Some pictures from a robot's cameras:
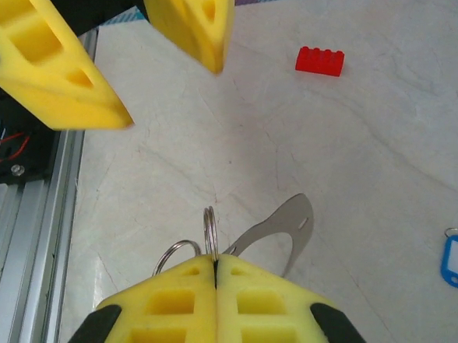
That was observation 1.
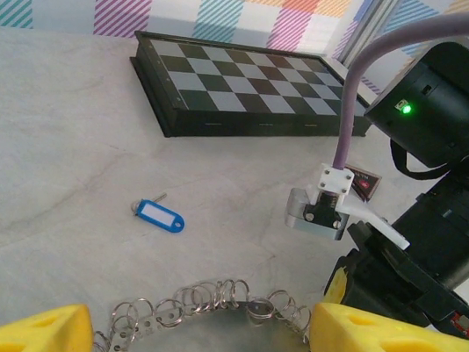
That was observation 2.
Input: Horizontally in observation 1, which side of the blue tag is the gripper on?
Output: left
